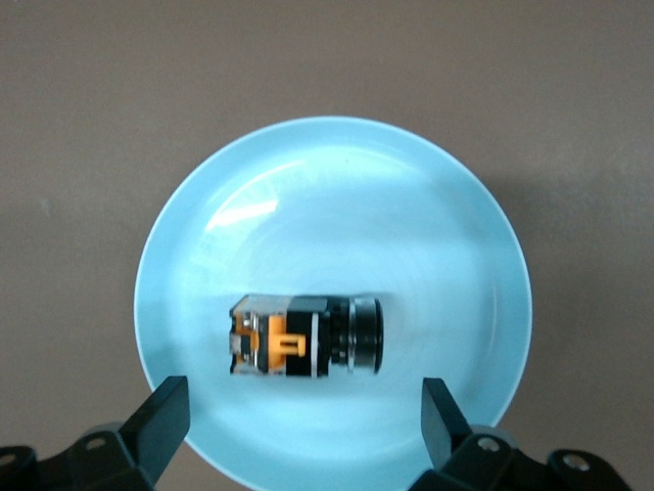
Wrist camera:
From this vantage point, how far off is pixel column 341, row 325, in inches?
6.9
What depth does the camera see pixel column 15, row 341 at, in inches?
8.3
Estimate the distance between the camera and pixel column 434, row 270. (Unit: inches)
7.5
Has pixel column 130, row 186 got more than 3 inches of space between it and the camera? (yes/no)
Yes
How far away does pixel column 335, row 477 sit from the point where this was shot, in inches?
7.9
What's the z-distance of pixel column 401, row 117 from the camera, in inches?
7.6
What's the distance from my viewpoint to pixel column 638, row 145, in inches?
7.4
